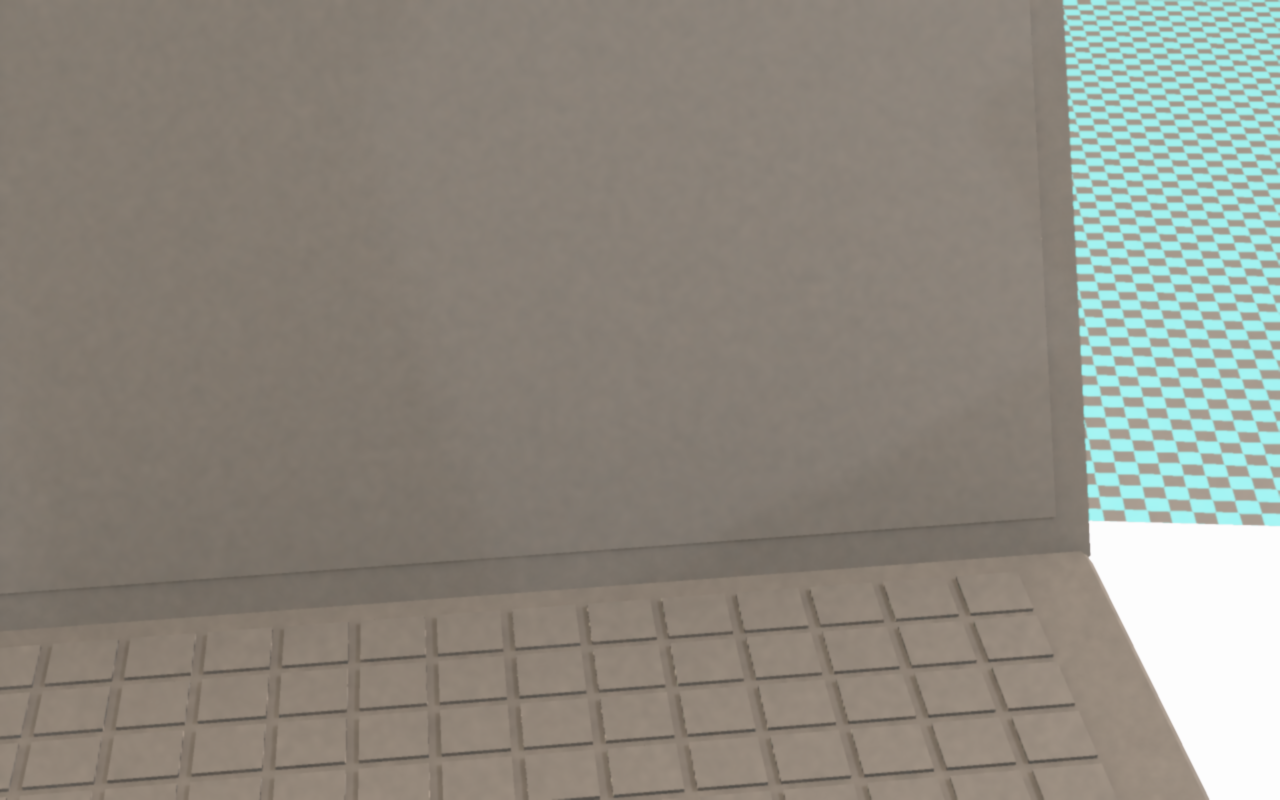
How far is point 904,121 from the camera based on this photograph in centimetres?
55.4

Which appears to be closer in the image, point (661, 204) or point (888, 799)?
point (888, 799)

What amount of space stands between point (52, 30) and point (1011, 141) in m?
0.244

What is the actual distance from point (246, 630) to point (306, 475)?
41 mm

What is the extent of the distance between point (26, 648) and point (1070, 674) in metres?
0.256

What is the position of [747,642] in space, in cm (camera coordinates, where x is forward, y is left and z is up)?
(53.2, -2.6, -6.0)

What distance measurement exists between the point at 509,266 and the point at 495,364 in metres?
0.025

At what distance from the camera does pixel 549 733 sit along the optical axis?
0.503m

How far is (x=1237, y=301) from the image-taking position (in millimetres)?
2382

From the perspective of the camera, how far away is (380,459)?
547 mm

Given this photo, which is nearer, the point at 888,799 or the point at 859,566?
the point at 888,799

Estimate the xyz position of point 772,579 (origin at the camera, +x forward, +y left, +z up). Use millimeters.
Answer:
(556, -34, -46)

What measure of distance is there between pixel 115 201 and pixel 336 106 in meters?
0.060

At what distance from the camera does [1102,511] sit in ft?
6.656

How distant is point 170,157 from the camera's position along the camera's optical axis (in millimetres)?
539

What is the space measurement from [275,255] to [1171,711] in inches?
9.78

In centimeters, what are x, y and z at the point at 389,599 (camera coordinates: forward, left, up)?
(55.0, 6.4, -5.1)

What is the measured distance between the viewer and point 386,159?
54.3 cm

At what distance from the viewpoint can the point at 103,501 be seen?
0.542 metres

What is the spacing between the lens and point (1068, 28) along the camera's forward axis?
3.101 meters
